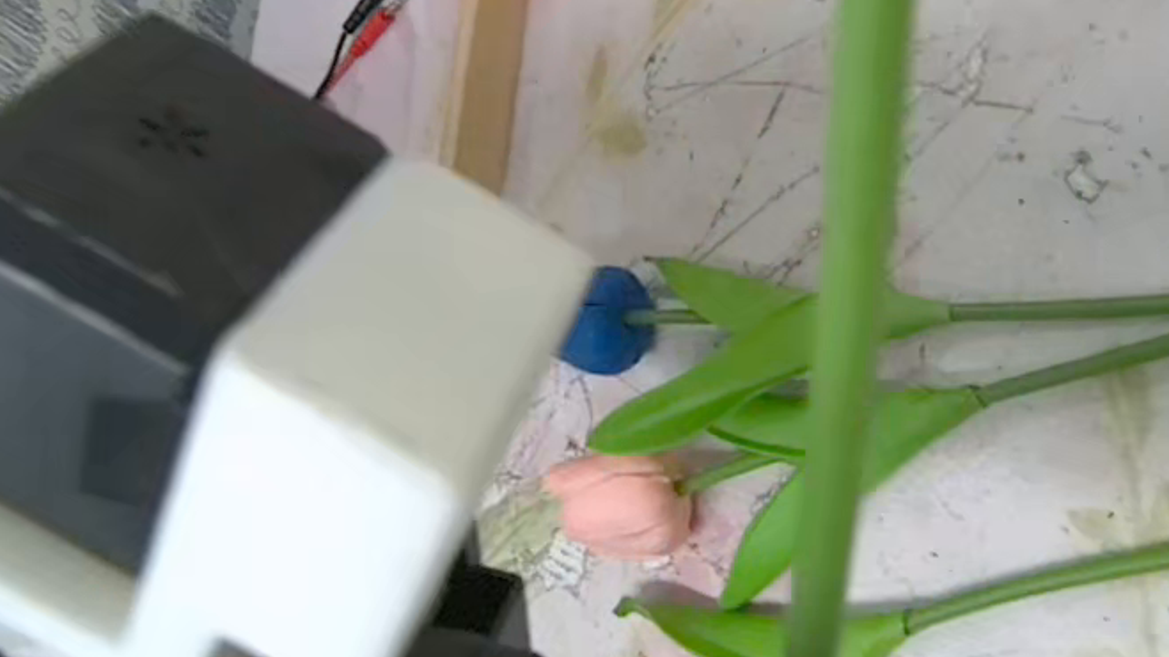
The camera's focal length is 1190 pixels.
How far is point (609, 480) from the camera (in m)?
0.36
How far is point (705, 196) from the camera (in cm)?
39.9
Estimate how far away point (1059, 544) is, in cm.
29.3
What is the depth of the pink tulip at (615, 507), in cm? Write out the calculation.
True span ≈ 4.1 cm
Opposite edges: (557, 507), (689, 507)
Span in the image = 689 − 557 = 132 px
Distance from the camera = focal length × true span / span in the image = 1190 × 4.1 / 132 = 37.0 cm
